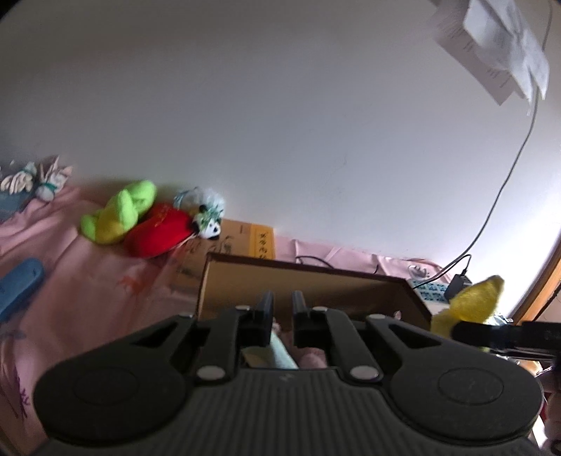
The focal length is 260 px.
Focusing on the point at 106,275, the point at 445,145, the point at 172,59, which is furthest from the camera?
the point at 445,145

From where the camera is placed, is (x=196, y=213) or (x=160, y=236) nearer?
(x=160, y=236)

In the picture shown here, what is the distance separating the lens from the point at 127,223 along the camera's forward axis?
388 millimetres

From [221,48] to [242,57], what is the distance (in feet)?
0.154

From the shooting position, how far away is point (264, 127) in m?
0.495

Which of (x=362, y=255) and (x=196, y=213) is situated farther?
(x=362, y=255)

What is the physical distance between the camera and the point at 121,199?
36.5 cm

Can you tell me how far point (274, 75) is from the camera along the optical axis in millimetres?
445

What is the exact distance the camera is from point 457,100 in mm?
497

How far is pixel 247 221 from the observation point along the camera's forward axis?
1.933 ft

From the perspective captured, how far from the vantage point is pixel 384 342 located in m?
0.074

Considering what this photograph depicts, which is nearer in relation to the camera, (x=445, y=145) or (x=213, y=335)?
(x=213, y=335)

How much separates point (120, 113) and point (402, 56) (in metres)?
0.617

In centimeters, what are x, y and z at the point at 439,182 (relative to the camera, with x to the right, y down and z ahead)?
(40.2, -13.4, 60.5)

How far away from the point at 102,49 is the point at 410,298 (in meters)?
0.759

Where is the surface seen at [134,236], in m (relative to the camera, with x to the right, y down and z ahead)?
(-0.259, 0.006, 0.391)

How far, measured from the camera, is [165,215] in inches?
17.52

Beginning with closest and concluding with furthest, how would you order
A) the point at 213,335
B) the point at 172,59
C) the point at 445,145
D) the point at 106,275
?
the point at 213,335 < the point at 106,275 < the point at 172,59 < the point at 445,145

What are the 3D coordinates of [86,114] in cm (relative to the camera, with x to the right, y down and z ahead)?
(-43.8, -25.8, 40.3)

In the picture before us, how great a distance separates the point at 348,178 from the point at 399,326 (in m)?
0.523

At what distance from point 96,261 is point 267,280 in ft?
0.964

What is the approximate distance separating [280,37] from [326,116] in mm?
193

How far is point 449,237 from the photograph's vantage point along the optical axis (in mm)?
697
